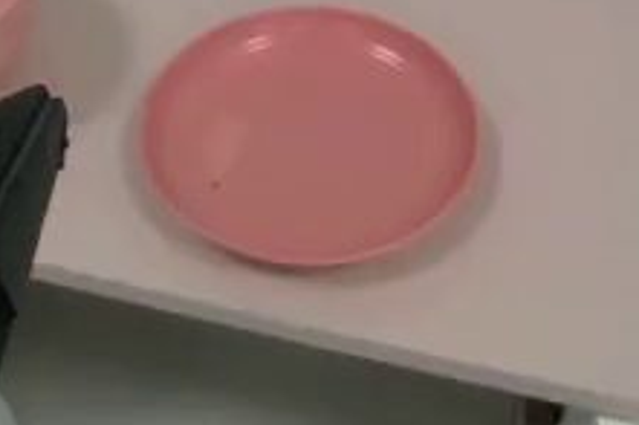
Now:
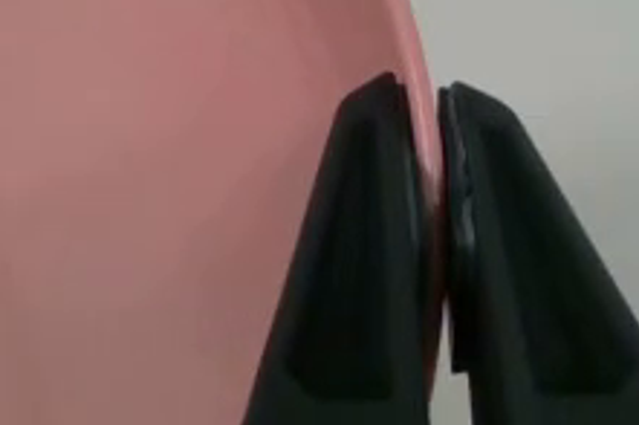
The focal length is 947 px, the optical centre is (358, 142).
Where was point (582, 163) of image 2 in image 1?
[501, 30]
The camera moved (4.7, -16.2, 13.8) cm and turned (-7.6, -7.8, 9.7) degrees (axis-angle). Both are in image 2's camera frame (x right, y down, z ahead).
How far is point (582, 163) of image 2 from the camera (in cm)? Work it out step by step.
Same point in image 1: (501, 30)
Lens distortion: small
Corrected for the turn = (501, 30) rotated by (7.6, 7.8, -9.7) degrees = (608, -141)
Shift in y = -141 − 163 = -304 px
Pixels from centre = -141 − 142 = -283 px
Depth = (focal length × move down − pixels from centre × move ahead) ÷ shift = (947 × (-16.2) − (-283) × 13.8) ÷ (-304) = (-15341.4 − (-3905.4)) ÷ (-304) = -11436 ÷ (-304) = 37.6 cm
